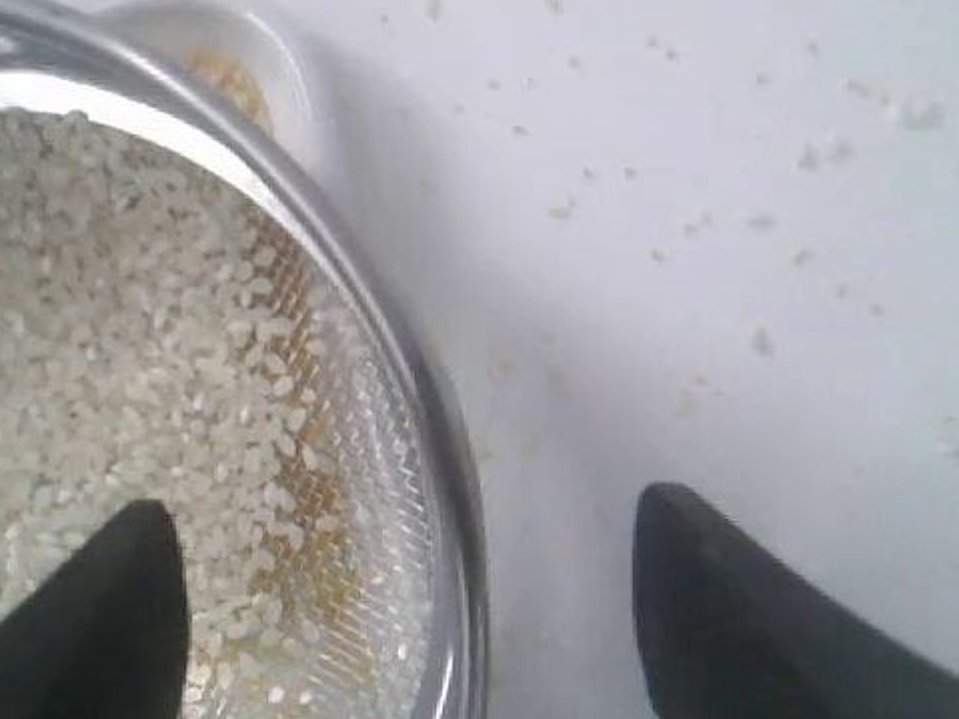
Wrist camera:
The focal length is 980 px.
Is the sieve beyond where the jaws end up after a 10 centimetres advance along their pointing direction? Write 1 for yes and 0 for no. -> 0
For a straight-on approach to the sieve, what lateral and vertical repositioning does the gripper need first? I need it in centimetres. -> Jog 0.2 centimetres to the right and 0.5 centimetres up.
